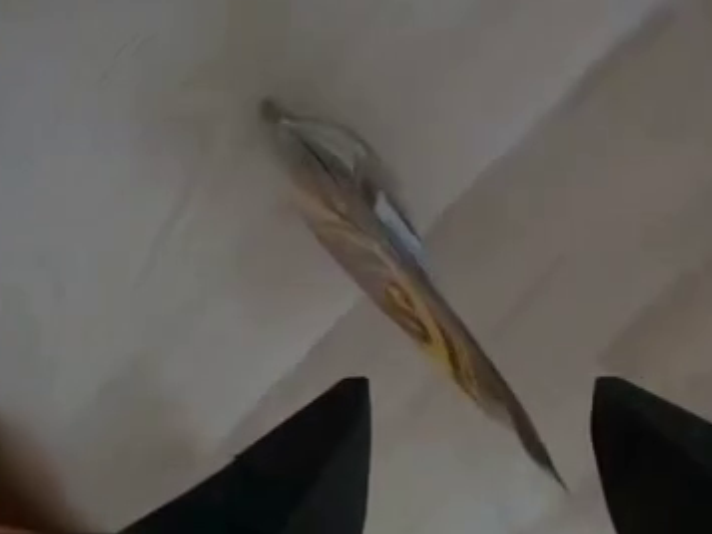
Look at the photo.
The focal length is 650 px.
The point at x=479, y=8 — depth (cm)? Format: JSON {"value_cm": 19}
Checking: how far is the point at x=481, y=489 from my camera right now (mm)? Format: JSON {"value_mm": 260}
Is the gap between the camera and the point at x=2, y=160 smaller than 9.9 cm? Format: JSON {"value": false}
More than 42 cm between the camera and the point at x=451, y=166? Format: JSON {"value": false}
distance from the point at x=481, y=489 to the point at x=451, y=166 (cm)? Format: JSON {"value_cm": 14}
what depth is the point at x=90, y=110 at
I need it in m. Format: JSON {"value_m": 0.19}
